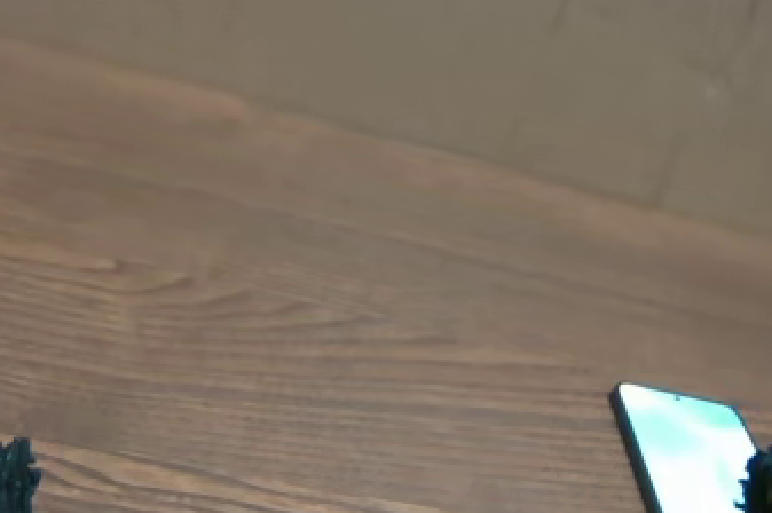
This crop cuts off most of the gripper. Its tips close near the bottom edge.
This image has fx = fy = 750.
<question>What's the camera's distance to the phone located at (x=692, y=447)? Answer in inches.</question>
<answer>14.9</answer>
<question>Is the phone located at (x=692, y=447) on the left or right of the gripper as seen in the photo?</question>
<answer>right</answer>
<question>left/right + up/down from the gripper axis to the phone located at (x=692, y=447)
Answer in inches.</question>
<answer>6.0 right, 7.6 down</answer>
